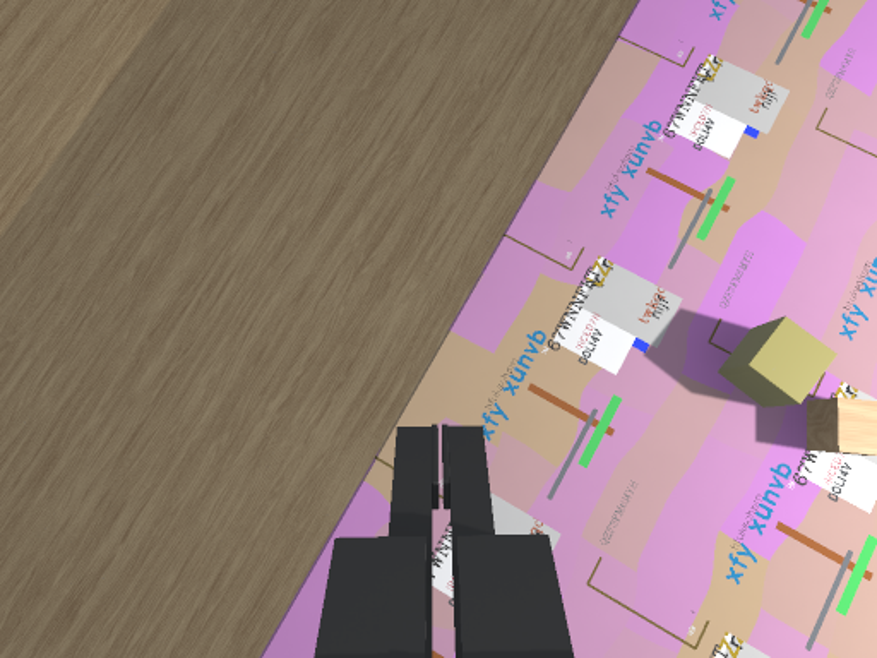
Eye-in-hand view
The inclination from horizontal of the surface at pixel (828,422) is 90 degrees.
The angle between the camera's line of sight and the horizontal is 79 degrees.
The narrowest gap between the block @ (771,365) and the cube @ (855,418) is 2 centimeters.
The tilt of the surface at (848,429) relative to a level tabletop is 0 degrees.
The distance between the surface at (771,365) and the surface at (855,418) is 6 centimeters.
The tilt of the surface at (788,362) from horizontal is 0 degrees.
